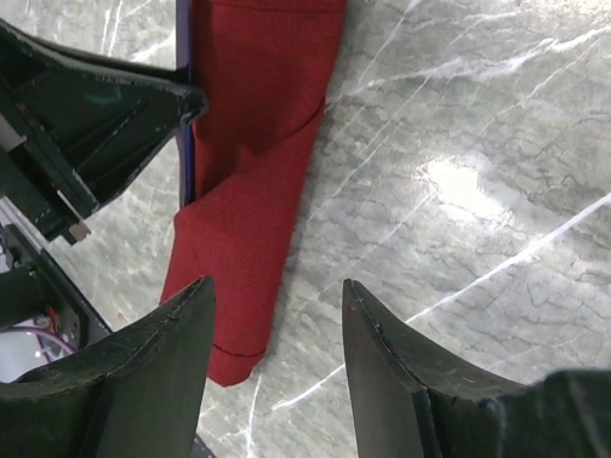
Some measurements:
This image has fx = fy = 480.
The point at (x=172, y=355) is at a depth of 4.0 in.
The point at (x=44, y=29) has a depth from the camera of 16.3 in.
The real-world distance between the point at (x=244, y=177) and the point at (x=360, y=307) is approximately 6.0 in.
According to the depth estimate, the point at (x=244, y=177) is 10.0 in from the camera.
